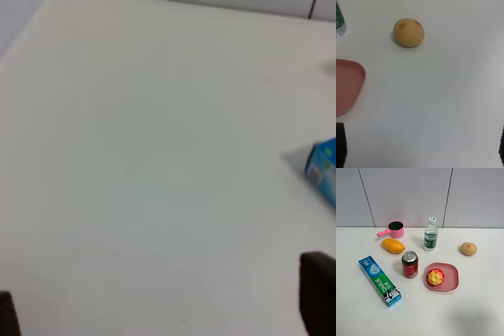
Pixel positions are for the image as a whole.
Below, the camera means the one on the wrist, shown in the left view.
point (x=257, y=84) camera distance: 50 centimeters
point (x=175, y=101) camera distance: 48 centimeters
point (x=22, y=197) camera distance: 39 centimeters
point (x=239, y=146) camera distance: 43 centimeters
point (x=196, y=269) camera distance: 34 centimeters
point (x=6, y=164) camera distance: 42 centimeters
